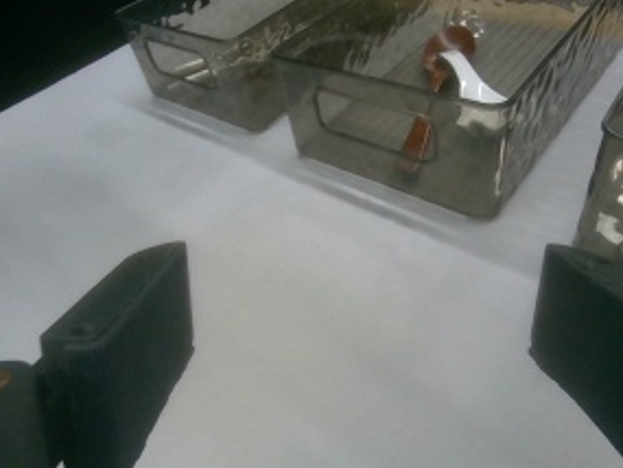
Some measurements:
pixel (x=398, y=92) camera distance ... 24.3 cm
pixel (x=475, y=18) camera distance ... 43.9 cm
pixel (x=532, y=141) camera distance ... 26.5 cm
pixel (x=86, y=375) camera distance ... 6.2 cm
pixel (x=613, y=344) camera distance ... 7.4 cm
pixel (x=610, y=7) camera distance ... 29.5 cm
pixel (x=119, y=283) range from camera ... 7.6 cm
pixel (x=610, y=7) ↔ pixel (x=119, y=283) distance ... 34.5 cm
